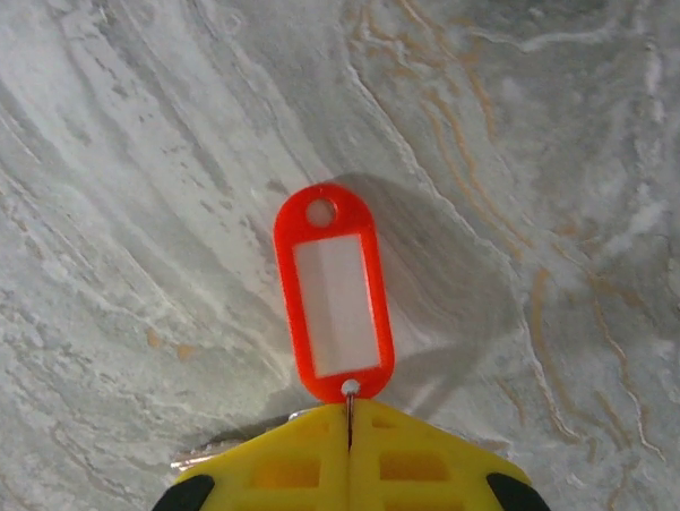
Estimate the camera's range to the keys at (333, 292).
Options: 1.3 cm | 9.9 cm | 5.0 cm | 2.6 cm
9.9 cm
Find the distance between pixel (501, 347) and the camera.
Options: 10.9 cm | 3.0 cm | 20.7 cm | 5.8 cm
10.9 cm
6 cm: is pixel (672, 31) farther than that from the camera?
Options: Yes | No
Yes
Please report the distance between the lens and pixel (629, 79).
Options: 41.5 cm | 9.3 cm | 25.2 cm | 15.3 cm
9.3 cm
How much distance separates the camera from pixel (120, 117)?
Options: 14.6 cm | 8.9 cm
8.9 cm
Give me the range from the camera to pixel (169, 294).
Options: 6.4 cm | 4.2 cm | 10.0 cm | 2.7 cm
10.0 cm
